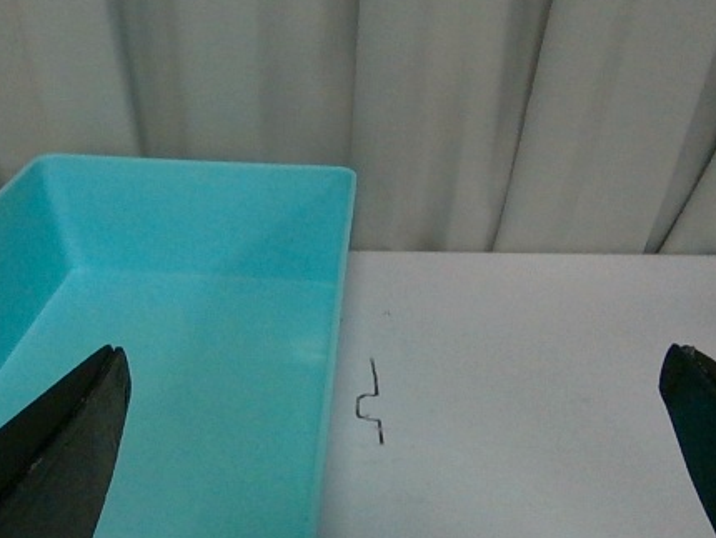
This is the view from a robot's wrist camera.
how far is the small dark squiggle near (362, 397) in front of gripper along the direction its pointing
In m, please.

Around 0.244 m forward.

